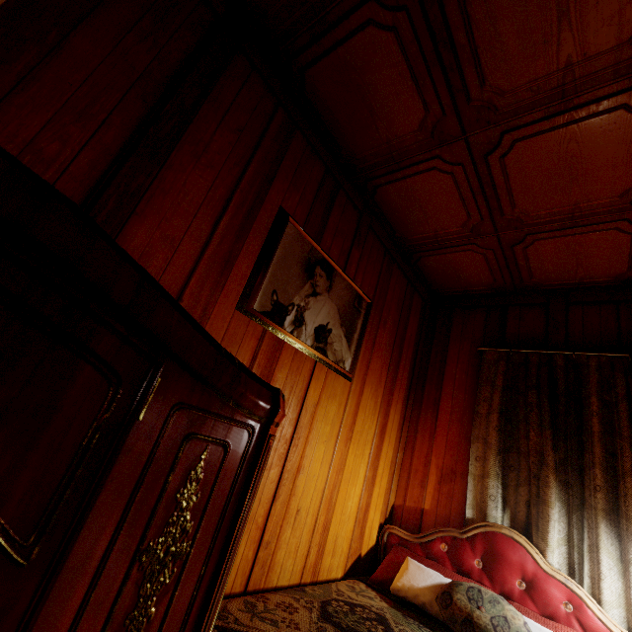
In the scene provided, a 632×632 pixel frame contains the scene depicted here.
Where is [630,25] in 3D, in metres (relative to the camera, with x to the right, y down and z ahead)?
(1.17, -1.09, 1.18)

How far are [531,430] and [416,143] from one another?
2.04 metres

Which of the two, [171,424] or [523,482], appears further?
[523,482]

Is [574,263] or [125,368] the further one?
[574,263]

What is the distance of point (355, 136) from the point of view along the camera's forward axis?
6.30 ft

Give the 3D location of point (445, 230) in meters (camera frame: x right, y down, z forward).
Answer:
(0.99, -0.65, 2.40)

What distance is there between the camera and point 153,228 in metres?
1.22

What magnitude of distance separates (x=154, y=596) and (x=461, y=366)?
8.85 ft

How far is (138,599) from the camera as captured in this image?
2.25 ft

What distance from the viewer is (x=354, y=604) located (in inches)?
65.0

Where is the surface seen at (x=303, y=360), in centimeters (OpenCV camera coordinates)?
(-7, 26, 184)

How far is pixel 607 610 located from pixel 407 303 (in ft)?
7.19

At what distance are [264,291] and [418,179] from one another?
1288 mm

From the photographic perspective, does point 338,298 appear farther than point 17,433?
Yes

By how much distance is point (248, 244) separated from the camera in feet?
5.11

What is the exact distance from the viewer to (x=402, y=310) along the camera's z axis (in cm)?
282

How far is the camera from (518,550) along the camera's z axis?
193 centimetres

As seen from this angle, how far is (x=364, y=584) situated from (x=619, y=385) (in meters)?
2.08

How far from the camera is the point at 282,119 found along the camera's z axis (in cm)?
175

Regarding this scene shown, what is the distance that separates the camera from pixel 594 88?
1377mm

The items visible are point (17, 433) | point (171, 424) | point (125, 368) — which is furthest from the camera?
point (171, 424)

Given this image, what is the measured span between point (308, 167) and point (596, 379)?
7.80 ft

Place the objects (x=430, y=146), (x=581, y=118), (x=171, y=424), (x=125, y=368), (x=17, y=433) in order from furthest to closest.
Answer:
(x=430, y=146) → (x=581, y=118) → (x=171, y=424) → (x=125, y=368) → (x=17, y=433)
